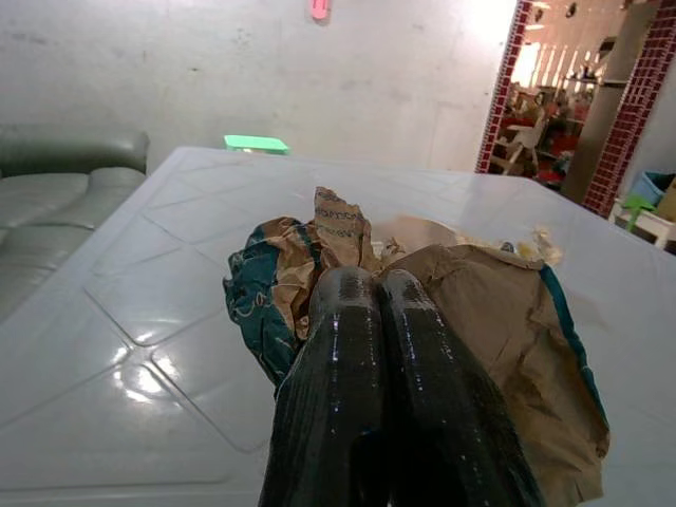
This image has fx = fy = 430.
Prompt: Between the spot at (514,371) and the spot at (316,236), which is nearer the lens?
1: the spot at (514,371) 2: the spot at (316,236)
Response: 1: the spot at (514,371)

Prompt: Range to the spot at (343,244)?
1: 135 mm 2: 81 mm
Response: 1: 135 mm

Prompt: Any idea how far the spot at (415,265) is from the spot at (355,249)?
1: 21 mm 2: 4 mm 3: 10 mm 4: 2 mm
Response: 1: 21 mm

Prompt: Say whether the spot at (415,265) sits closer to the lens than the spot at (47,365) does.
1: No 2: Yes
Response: 2: Yes

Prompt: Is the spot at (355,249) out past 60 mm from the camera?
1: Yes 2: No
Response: 1: Yes

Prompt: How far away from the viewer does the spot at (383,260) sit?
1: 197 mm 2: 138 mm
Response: 2: 138 mm

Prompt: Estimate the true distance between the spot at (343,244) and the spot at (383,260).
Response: 14 mm

